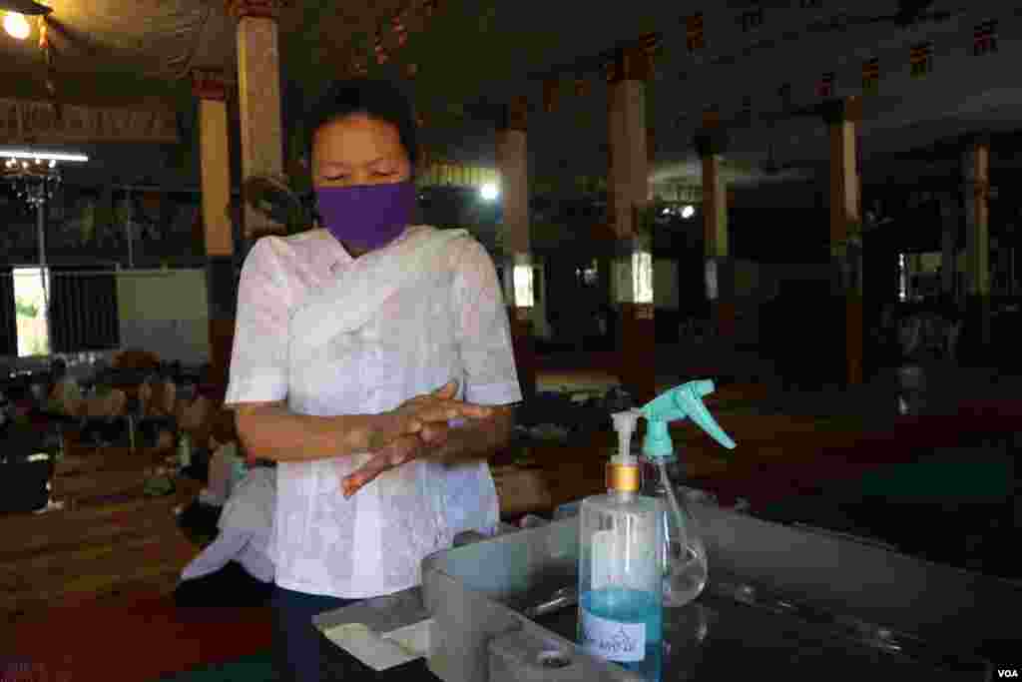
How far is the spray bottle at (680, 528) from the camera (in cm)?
100.7
